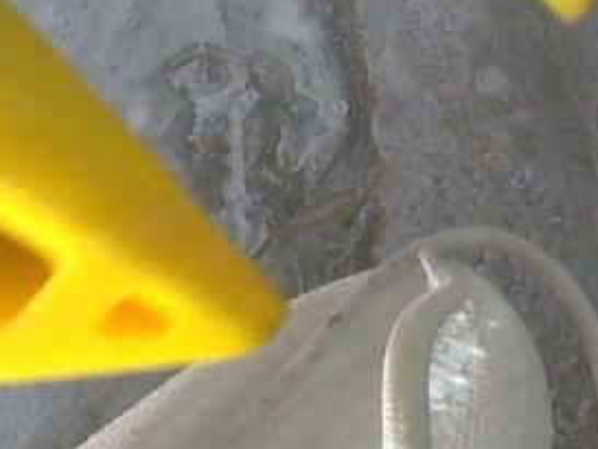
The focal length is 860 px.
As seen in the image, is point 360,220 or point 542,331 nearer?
point 542,331

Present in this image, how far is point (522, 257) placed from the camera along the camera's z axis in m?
0.211

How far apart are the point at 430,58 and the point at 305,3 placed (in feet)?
0.185

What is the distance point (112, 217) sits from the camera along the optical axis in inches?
3.37

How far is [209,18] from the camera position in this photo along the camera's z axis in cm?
31.0

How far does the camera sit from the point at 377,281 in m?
0.183

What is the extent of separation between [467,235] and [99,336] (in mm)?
145

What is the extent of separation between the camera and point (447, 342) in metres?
0.171

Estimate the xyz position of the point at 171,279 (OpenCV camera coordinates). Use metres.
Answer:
(-0.012, 0.005, 0.084)

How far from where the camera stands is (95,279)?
82 mm

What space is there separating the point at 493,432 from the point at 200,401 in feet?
0.192

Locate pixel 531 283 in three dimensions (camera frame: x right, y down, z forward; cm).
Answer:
(5.8, 1.5, 21.0)

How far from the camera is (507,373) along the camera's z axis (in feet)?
0.543

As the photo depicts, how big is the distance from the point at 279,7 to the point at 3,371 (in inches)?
9.30

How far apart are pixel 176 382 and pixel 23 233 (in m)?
0.103

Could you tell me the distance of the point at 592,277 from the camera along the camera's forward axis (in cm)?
20.6

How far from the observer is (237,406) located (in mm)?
174

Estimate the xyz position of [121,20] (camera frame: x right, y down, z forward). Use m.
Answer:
(-0.063, -0.074, 0.323)

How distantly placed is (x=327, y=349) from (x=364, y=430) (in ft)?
0.061

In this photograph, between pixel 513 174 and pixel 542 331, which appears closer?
pixel 542 331
